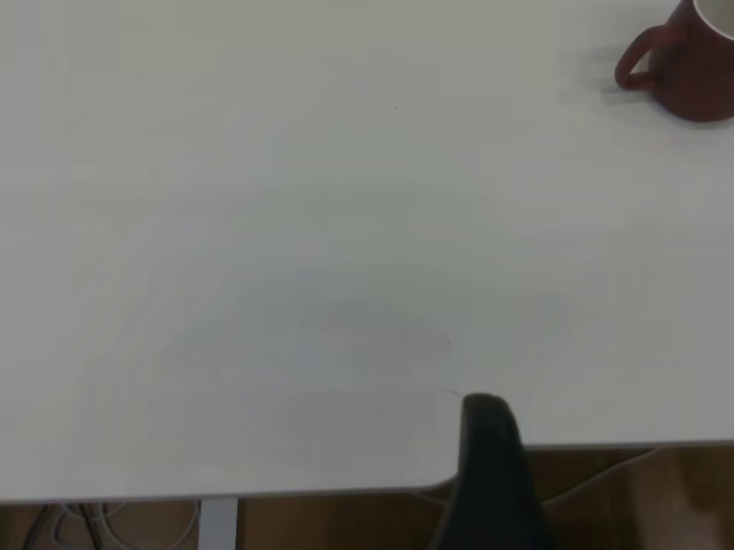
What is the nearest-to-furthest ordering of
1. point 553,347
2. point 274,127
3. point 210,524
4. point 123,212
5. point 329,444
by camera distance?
point 329,444 → point 553,347 → point 123,212 → point 274,127 → point 210,524

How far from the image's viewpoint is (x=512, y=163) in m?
0.562

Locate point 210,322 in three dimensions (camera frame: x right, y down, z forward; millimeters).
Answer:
(-117, 28, 500)

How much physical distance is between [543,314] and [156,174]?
0.314 m

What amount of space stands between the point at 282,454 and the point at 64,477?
0.138 metres

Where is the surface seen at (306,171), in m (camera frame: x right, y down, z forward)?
(-0.054, -0.089, 0.555)

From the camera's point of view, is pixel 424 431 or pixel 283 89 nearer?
pixel 424 431

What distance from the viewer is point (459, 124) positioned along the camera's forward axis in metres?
0.577

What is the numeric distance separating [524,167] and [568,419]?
0.667ft

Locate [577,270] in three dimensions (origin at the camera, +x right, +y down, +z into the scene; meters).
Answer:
(0.150, -0.009, 0.523)

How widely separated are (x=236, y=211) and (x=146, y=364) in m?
0.134

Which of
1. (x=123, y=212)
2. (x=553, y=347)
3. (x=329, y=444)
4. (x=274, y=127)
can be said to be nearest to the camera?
(x=329, y=444)

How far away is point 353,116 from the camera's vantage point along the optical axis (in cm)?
57.8

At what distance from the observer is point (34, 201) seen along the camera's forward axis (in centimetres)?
53.8

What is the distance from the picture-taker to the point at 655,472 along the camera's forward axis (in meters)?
1.246

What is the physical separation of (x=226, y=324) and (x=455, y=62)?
299 millimetres

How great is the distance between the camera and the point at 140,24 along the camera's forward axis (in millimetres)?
614

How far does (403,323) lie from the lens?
1.648 feet

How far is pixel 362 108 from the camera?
582 millimetres

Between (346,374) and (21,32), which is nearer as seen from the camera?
(346,374)

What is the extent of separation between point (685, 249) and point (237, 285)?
33.5 cm

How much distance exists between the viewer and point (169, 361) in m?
0.487

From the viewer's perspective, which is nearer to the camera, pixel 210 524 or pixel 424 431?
pixel 424 431
